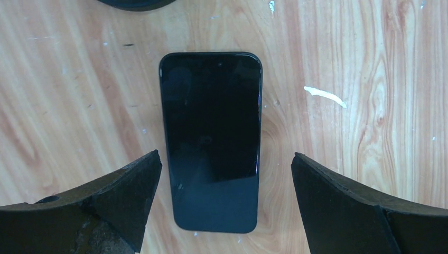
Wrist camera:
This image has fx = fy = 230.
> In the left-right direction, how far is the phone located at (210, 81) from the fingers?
1.1 cm left.
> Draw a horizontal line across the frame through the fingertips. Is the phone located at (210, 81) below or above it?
The phone located at (210, 81) appears above the fingertips in the frame.
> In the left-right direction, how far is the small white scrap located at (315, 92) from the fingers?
6.3 cm right.
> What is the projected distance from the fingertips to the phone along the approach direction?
The phone is 4.5 cm ahead.
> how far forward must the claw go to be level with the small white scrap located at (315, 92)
I'd say 4.3 cm.
